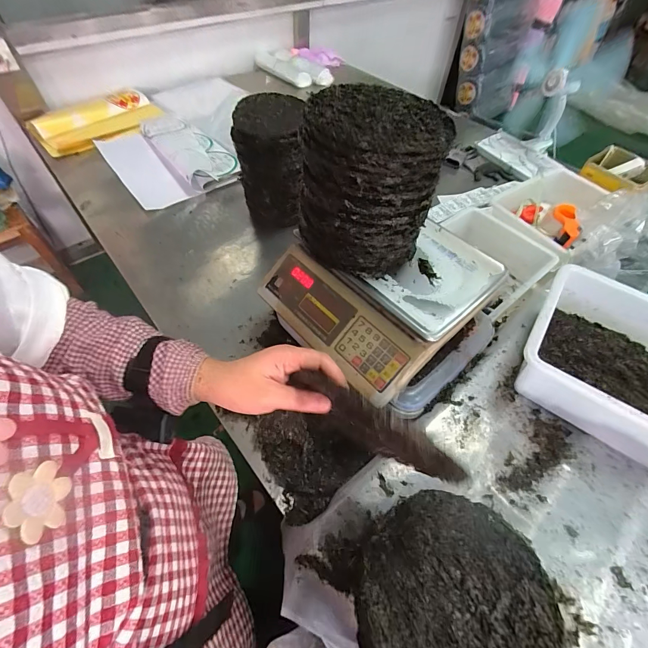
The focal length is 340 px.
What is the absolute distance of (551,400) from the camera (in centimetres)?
55.3

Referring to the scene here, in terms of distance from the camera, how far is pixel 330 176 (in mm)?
463

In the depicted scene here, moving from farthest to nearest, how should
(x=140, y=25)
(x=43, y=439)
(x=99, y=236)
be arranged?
1. (x=140, y=25)
2. (x=99, y=236)
3. (x=43, y=439)

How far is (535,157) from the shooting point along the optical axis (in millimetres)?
1361

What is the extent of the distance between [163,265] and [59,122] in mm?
883

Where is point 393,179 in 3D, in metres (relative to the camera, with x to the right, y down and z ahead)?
(0.090, -0.186, 0.438)

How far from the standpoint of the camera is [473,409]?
0.57 metres

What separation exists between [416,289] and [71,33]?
1.72m

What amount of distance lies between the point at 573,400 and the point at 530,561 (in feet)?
0.82

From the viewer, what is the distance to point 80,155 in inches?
47.89

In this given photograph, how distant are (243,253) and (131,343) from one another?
690mm

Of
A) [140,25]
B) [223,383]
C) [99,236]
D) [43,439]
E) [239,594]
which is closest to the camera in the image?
[43,439]

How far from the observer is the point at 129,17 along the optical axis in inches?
57.01

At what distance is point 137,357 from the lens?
348mm

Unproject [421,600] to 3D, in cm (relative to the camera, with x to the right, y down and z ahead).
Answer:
(10.4, 29.3, 36.0)

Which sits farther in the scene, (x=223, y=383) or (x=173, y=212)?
(x=173, y=212)

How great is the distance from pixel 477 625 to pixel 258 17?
7.635 feet

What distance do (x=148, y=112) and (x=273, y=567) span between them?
1.73m

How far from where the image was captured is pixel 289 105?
898 millimetres

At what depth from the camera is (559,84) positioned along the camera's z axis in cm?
120.1

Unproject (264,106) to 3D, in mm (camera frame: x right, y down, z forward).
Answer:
(-158, -573, 896)

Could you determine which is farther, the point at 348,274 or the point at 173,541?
the point at 348,274

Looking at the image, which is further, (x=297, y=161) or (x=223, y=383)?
(x=297, y=161)
